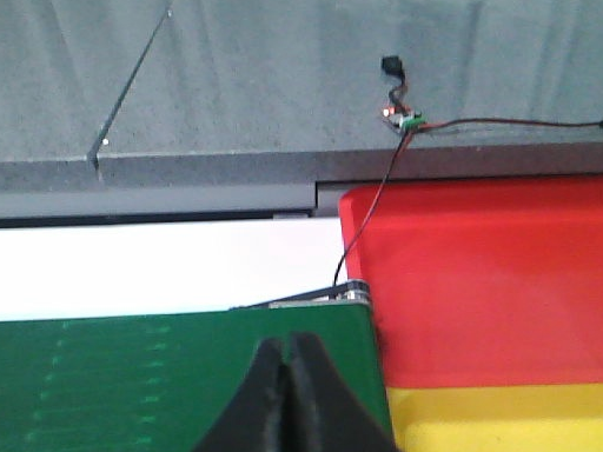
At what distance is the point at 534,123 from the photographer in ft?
1.96

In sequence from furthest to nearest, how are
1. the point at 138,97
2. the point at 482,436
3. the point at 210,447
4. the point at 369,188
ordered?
the point at 138,97
the point at 369,188
the point at 482,436
the point at 210,447

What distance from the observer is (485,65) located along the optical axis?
2.356 feet

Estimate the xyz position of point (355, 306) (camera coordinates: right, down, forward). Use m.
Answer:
(0.040, 0.060, 0.435)

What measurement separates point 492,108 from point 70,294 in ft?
1.54

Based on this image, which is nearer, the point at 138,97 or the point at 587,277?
the point at 587,277

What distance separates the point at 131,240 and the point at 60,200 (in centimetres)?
8.9

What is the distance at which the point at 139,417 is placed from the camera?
1.210 ft

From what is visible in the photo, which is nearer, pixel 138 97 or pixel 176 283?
pixel 176 283

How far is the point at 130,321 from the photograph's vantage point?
0.43 meters

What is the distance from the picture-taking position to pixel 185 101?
663mm

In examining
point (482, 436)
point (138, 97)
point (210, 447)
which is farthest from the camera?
point (138, 97)

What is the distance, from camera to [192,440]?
1.169 feet

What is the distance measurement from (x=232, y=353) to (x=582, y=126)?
16.47 inches

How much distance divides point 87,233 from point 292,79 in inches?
11.79

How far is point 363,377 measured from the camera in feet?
1.27

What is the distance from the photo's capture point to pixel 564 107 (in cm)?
62.4

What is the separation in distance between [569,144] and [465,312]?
0.20 m

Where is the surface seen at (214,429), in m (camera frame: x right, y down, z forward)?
(-0.012, 0.028, 0.080)

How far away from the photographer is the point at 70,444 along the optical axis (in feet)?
1.17

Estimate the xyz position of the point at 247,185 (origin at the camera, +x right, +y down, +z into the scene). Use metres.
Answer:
(-0.057, -0.043, 0.617)

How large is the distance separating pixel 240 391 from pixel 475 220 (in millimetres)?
564

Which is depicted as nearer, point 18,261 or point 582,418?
point 582,418
